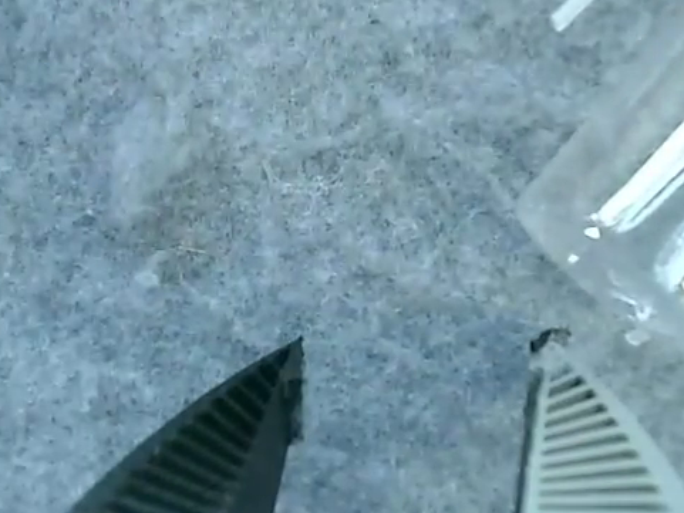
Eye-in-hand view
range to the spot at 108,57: 0.14 meters
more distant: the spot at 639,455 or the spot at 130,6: the spot at 130,6
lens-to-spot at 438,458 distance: 0.13 meters
